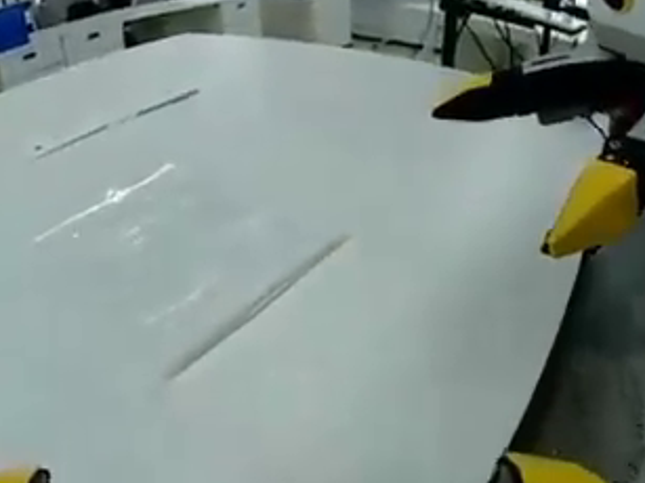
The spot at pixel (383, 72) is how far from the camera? Depth: 78.7 centimeters.
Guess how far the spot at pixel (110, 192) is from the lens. It's 39.7 centimeters away.
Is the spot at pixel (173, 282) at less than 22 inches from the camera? yep
